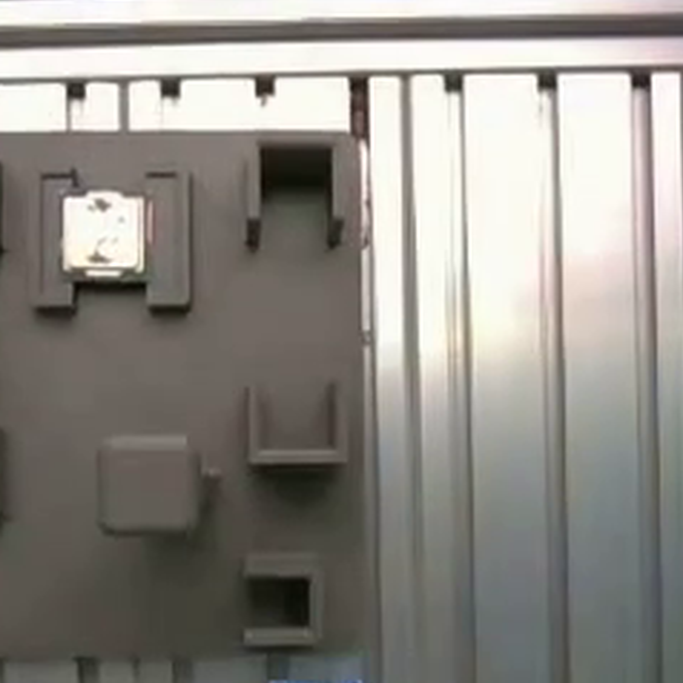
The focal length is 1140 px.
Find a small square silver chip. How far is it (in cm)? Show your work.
Location: (101, 222)
Edges: (106, 190), (106, 276)
Size in the image = 276 - 190 = 86 px
True size ≈ 3.5 cm
Depth = focal length * true size / size in the image = 1140 * 3.5 / 86 = 46.4 cm
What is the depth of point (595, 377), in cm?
48.1
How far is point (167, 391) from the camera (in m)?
0.47
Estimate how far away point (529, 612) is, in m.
0.48
